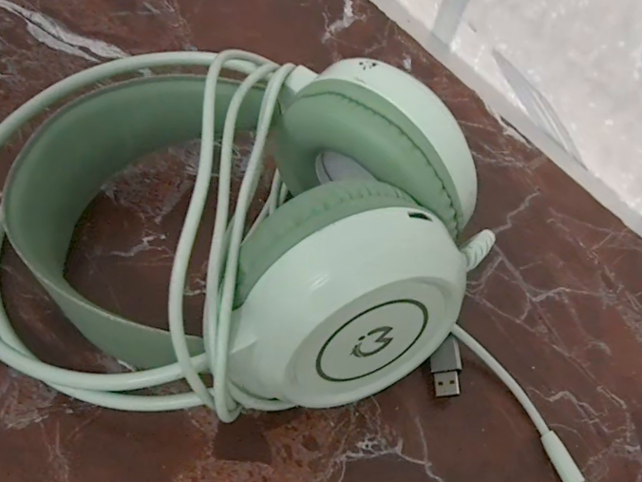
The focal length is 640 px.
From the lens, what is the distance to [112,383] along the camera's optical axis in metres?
0.251

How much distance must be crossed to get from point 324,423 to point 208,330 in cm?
8.7

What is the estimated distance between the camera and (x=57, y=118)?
0.318 metres

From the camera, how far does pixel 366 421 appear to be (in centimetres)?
30.6

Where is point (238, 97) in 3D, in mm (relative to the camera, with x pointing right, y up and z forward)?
(-33, 57, 301)

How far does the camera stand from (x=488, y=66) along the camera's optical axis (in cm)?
46.0

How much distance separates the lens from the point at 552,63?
1.438ft

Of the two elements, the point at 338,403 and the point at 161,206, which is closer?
the point at 338,403

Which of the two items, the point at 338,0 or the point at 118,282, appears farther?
the point at 338,0

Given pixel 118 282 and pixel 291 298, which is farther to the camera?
pixel 118 282

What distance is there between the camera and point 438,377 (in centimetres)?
31.4

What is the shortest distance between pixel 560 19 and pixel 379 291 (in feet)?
0.902

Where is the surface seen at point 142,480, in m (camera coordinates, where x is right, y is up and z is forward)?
(-0.074, -0.097, 0.280)

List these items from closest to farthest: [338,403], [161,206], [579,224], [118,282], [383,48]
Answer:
[338,403]
[118,282]
[161,206]
[579,224]
[383,48]

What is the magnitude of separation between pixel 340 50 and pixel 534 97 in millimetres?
137

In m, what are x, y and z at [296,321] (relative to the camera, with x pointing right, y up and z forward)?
(-0.007, -0.029, 0.238)

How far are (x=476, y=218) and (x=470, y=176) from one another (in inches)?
3.68

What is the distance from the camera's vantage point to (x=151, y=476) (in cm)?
28.2

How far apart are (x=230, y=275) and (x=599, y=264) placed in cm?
24.4

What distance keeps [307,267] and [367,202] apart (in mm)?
33

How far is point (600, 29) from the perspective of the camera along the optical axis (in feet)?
1.320

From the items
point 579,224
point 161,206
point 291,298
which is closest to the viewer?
point 291,298

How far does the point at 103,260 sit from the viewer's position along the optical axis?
13.27 inches
